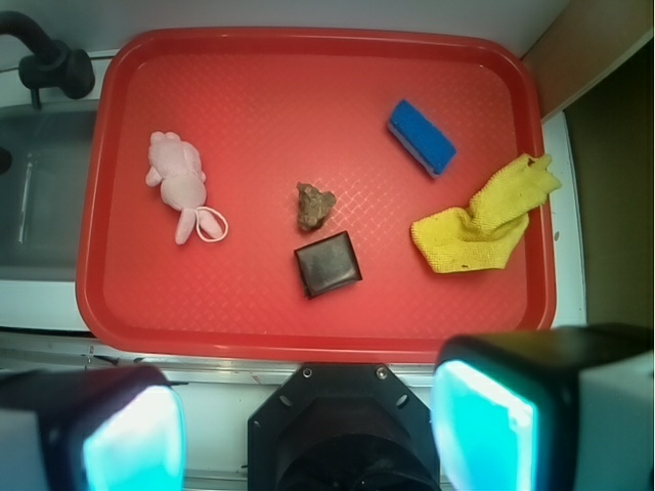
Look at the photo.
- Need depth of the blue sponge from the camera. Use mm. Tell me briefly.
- Roughly 291 millimetres.
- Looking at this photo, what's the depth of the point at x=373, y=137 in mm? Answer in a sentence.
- That's 309 millimetres.
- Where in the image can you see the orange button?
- The camera can't see the orange button from here.
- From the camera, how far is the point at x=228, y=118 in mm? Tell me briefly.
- Roughly 309 millimetres from the viewpoint.
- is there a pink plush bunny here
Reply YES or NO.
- YES
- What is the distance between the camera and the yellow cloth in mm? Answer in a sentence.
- I'd say 269 millimetres.
